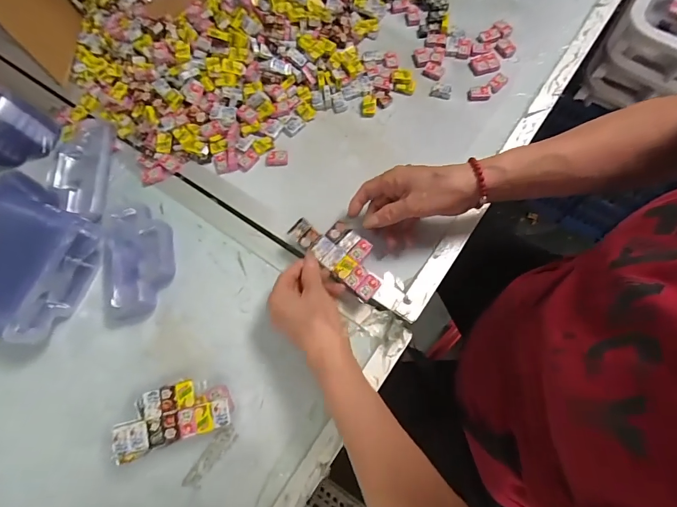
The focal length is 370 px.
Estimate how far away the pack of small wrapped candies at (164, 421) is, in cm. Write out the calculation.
Endpoints: (111, 438), (229, 394)
Physical size ≈ 13.0 cm
Size in pixels = √((229 - 111)² + (438 - 394)²) = 126 px
Distance = focal length × physical size / size in pixels = 370 × 13.0 / 126 = 38.2 cm
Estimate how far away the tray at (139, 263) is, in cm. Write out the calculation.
Endpoints: (135, 205), (139, 320)
Physical size ≈ 13.6 cm
Size in pixels = √((139 - 135)² + (320 - 205)²) = 115 px
Distance = focal length × physical size / size in pixels = 370 × 13.6 / 115 = 43.8 cm
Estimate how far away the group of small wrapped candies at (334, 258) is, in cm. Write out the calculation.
Endpoints: (299, 218), (380, 286)
Physical size ≈ 11.5 cm
Size in pixels = √((380 - 299)² + (286 - 218)²) = 106 px
Distance = focal length × physical size / size in pixels = 370 × 11.5 / 106 = 40.1 cm
